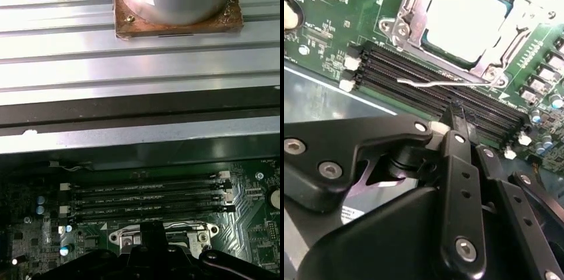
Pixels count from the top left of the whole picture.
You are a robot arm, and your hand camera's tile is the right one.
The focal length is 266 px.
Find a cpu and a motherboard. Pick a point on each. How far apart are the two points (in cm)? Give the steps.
Cpu: at (467, 19), depth ≈ 16.6 cm
Motherboard: at (305, 19), depth ≈ 18.5 cm
Offset across the image ≈ 11.3 cm
Depth offset = 18.5 - 16.6 = 1.9 cm
Total distance = √(offset across the image² + depth offset²) = √(11.3² + 1.9²) = 11.5 cm
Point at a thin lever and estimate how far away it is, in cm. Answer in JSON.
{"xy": [455, 83], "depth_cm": 20.4}
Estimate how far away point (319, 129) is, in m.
0.082
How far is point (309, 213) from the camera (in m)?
0.069
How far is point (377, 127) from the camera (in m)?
0.098
